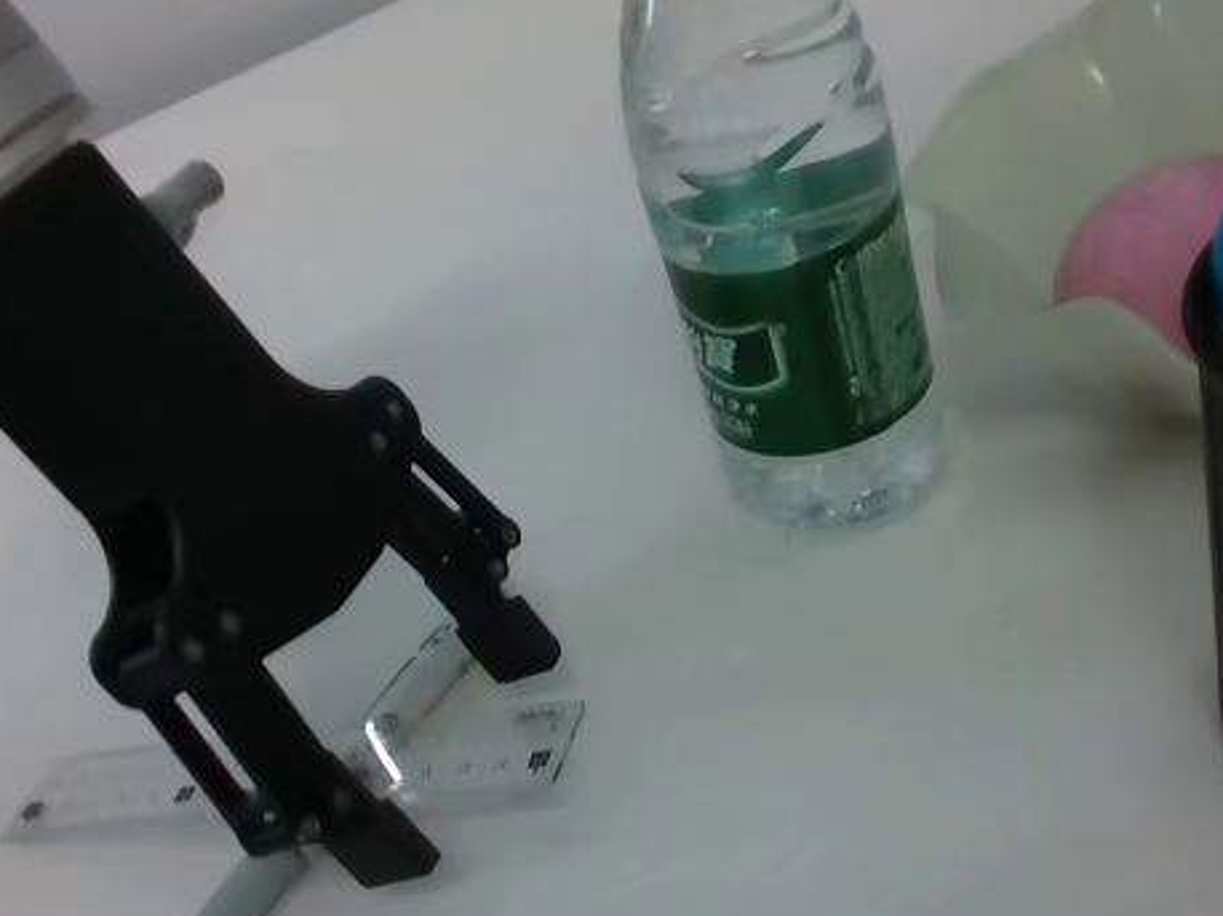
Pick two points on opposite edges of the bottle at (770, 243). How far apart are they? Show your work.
Actual size: about 5.8 cm
Endpoints: (666, 264), (907, 216)
Size in pixels = sqrt((907 - 666)^2 + (264 - 216)^2) = 246 px
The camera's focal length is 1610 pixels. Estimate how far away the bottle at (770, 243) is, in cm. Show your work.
Distance from the camera = focal length * actual size / size in pixels = 1610 * 5.8 / 246 = 38.0 cm
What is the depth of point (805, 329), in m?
0.38
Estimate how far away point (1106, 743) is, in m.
0.35
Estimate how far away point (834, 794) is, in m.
0.36
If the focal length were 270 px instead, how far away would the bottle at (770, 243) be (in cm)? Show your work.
Distance from the camera = focal length * actual size / size in pixels = 270 * 5.8 / 246 = 6.4 cm
